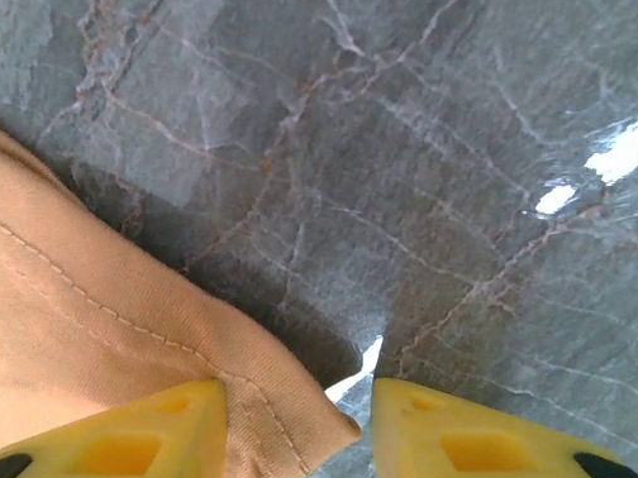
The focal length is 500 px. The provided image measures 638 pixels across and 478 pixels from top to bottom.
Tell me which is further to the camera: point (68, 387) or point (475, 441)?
point (68, 387)

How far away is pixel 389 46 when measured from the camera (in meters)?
0.064

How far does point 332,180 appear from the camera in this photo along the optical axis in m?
0.074

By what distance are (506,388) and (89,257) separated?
0.249 feet

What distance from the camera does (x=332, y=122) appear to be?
0.230ft

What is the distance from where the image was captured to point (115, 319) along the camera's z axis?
3.39 inches

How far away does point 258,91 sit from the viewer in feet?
0.226

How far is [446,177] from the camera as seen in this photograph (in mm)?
72

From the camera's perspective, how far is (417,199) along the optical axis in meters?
0.074

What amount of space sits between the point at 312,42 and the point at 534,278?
49 millimetres

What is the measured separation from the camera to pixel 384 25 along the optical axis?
63mm

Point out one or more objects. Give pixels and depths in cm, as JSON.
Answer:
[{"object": "table", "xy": [394, 105], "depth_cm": 6.8}]

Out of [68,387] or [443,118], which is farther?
[68,387]

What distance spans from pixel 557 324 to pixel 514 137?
0.033 metres

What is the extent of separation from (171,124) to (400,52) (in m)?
0.035

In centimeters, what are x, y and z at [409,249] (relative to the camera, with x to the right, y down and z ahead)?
(1.4, 0.2, 7.8)

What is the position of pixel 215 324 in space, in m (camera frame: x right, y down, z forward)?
(-0.018, 0.015, 0.086)
